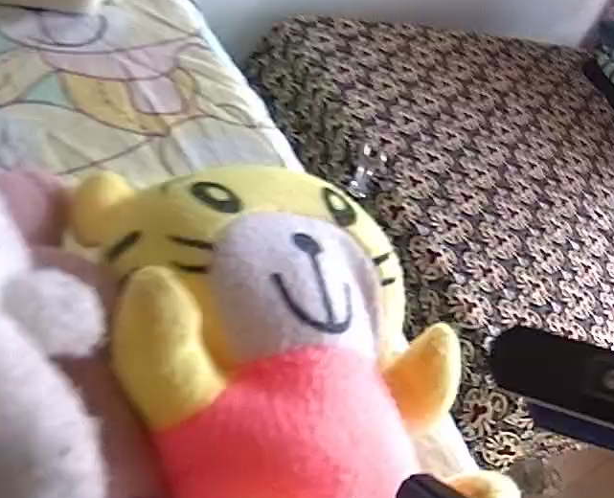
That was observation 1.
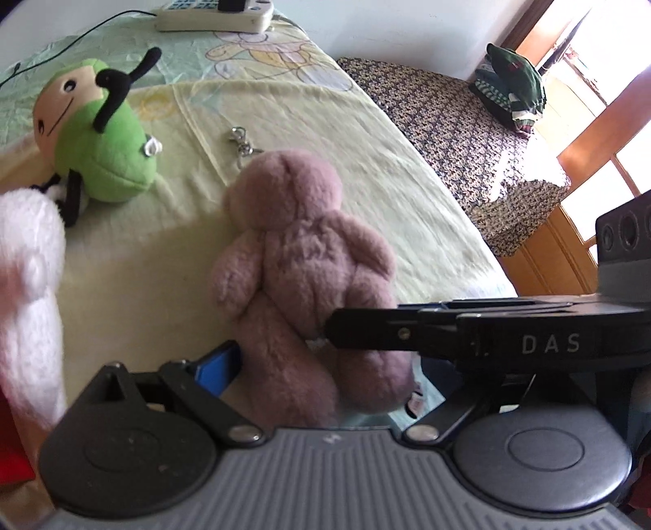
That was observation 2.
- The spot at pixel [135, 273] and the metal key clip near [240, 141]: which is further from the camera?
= metal key clip near [240, 141]
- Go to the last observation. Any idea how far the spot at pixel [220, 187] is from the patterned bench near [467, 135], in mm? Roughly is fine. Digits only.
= 625
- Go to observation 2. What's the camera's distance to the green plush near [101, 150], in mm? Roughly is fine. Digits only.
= 121
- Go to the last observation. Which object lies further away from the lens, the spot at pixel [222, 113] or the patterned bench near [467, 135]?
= patterned bench near [467, 135]
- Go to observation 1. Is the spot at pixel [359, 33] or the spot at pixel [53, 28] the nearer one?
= spot at pixel [53, 28]
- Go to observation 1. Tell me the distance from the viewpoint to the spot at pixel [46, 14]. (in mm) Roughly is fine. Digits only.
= 404
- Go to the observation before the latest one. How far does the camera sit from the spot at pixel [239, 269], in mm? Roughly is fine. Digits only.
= 221
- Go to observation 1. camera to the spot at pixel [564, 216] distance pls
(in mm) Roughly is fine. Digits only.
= 693
